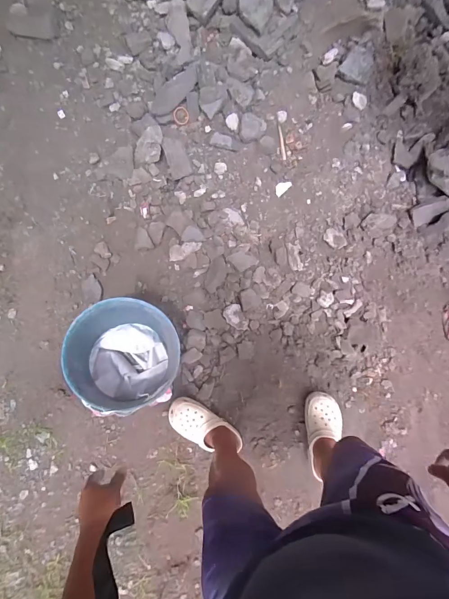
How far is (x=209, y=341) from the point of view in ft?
4.026

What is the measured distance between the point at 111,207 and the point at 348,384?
115.5 centimetres

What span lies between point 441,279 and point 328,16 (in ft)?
3.940

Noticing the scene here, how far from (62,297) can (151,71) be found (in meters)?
0.980

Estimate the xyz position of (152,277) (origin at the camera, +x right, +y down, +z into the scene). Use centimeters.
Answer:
(-27.6, -8.3, 125.5)

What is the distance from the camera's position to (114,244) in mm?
1230

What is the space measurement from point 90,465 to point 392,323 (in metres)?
1.300

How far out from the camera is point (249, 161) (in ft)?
4.395

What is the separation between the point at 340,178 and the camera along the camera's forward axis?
1417 mm

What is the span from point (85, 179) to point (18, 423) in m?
0.918

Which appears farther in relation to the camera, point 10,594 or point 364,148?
point 364,148

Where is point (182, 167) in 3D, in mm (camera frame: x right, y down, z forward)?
(-164, -505, 1267)

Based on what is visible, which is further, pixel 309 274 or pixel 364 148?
pixel 364 148

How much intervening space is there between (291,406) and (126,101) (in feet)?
4.506

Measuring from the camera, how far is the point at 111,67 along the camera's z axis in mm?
1331

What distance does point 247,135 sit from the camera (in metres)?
1.335

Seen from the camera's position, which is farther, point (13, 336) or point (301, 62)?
point (301, 62)

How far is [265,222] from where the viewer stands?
1.305m

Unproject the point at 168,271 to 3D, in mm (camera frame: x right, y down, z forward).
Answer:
(-216, -107, 1258)

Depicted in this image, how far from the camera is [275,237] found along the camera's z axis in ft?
4.260

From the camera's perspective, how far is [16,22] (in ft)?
4.348
